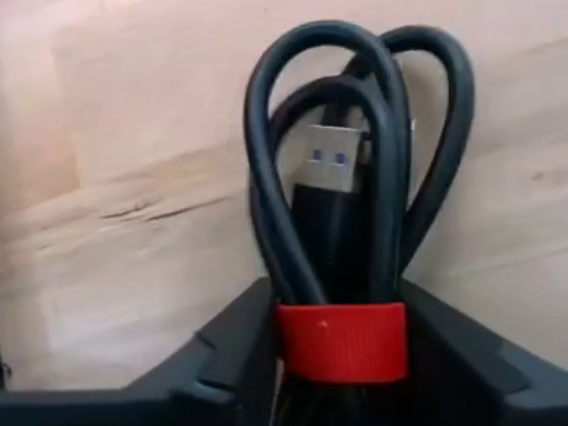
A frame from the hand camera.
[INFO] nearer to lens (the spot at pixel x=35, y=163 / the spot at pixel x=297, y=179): The spot at pixel x=297, y=179.
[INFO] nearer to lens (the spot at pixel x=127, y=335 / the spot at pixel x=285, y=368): The spot at pixel x=285, y=368.
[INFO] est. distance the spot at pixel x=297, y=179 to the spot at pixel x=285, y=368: 0.040 metres.
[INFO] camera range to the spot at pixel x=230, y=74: 0.122 metres.
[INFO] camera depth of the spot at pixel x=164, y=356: 0.120 metres.
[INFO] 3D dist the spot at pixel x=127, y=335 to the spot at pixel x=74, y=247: 0.027 metres.
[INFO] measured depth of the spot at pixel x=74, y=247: 0.127 metres.
